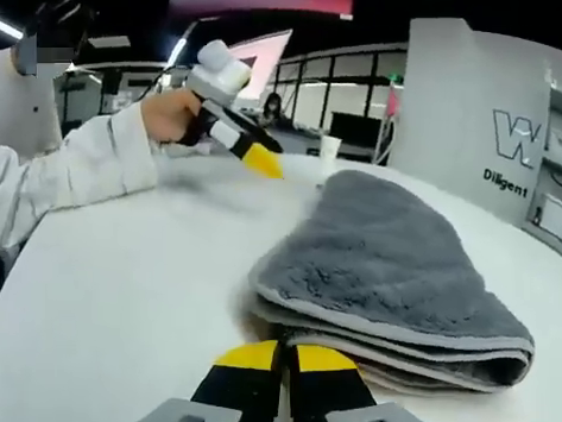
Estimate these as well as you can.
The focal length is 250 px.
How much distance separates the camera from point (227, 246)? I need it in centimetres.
Looks like 21.6 cm.
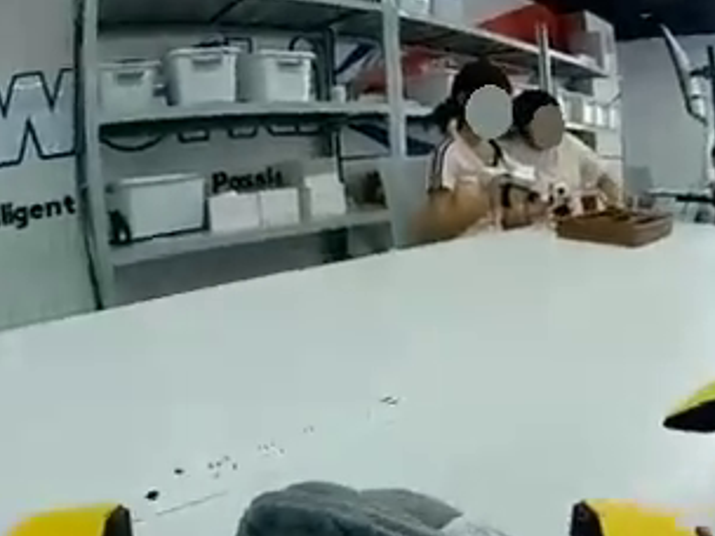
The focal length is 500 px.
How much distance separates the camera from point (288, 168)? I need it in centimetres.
Looks like 283.0 cm.
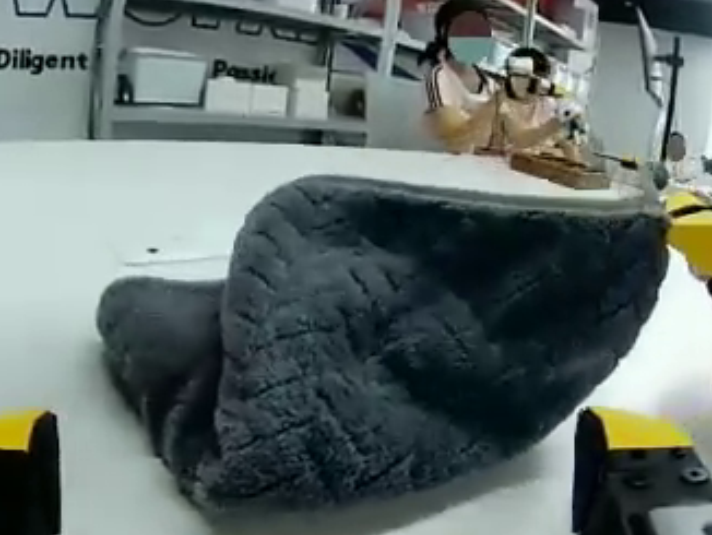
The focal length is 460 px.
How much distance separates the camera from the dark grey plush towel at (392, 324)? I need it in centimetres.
Looks like 16.7 cm.
